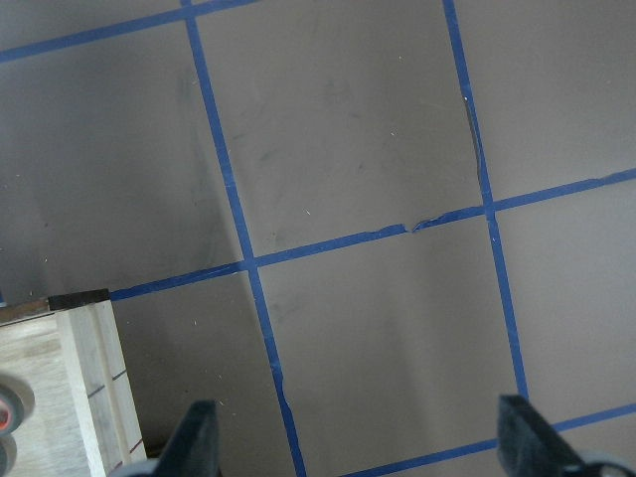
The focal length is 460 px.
Q: Straight-line distance, pixel x=288, y=457 to pixel x=545, y=445 in centimetres?
A: About 39.7 cm
Q: Please determine how far apart pixel x=354, y=78 and pixel x=115, y=226 are. Report lengths in centimetres.
A: About 26.1 cm
Q: What's the distance to pixel x=115, y=226 from the camera position in centimetres?
A: About 43.1 cm
Q: distance from camera to pixel x=231, y=84 in centimetres?
A: About 42.1 cm
Q: Can you estimate how far pixel x=231, y=84 is from pixel x=24, y=370 in centimetres?
A: About 28.5 cm
Q: how far past pixel x=24, y=370 is pixel x=354, y=78, depth-wise
Report lengths in centimetres.
A: About 9.4 cm
